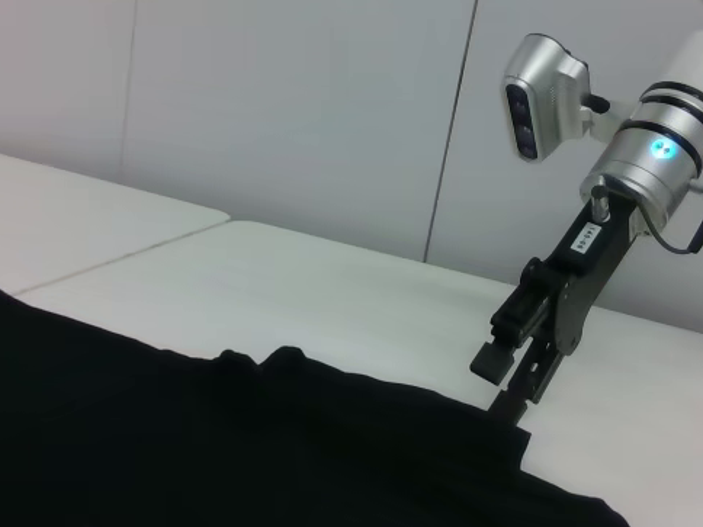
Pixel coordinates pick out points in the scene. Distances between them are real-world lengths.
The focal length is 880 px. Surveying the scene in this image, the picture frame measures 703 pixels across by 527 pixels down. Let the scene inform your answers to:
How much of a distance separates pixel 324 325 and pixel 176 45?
41.9cm

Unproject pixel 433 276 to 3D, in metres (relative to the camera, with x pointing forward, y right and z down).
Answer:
(0.829, 0.076, 0.012)

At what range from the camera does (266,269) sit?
0.763 metres

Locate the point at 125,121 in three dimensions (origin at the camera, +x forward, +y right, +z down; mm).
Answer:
(961, -248, -157)

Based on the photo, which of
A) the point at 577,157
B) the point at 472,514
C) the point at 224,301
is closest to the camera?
the point at 472,514

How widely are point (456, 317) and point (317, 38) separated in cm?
32.5

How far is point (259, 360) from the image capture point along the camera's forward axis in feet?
1.868

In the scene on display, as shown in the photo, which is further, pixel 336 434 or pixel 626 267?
pixel 626 267

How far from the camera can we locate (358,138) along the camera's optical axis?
87.7 centimetres

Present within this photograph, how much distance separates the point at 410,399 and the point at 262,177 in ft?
1.471

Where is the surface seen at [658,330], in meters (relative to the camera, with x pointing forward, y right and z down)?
(0.782, 0.264, 0.057)

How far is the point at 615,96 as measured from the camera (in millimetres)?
792

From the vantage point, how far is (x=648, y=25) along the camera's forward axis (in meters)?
0.773

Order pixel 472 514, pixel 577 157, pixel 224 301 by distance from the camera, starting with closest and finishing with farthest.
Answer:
pixel 472 514 < pixel 224 301 < pixel 577 157

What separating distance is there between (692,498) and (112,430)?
1.015 feet

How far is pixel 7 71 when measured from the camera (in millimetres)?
991

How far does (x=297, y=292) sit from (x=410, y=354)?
130mm

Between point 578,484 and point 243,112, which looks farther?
point 243,112

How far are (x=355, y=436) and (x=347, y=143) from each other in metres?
0.463

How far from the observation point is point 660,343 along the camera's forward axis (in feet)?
2.447

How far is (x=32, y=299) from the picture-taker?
0.606 m

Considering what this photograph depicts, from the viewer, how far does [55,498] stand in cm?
38.3

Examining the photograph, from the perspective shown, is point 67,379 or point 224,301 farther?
point 224,301
